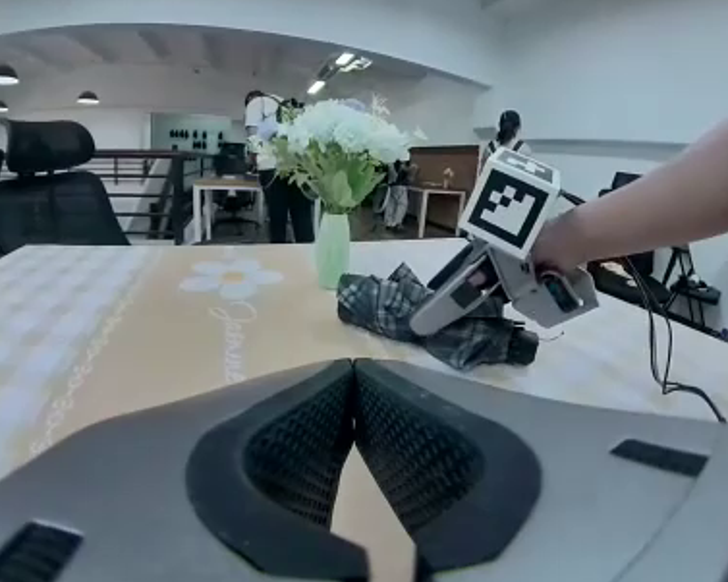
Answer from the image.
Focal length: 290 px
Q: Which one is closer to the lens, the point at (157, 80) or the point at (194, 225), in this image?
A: The point at (194, 225)
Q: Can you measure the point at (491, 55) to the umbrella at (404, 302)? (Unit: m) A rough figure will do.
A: Around 3.8 meters
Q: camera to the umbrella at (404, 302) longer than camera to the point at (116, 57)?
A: No
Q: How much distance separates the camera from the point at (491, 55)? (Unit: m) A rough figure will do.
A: Around 2.6 meters
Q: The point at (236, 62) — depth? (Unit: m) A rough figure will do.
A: Around 3.6 meters
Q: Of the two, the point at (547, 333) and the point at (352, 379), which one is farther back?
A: The point at (547, 333)
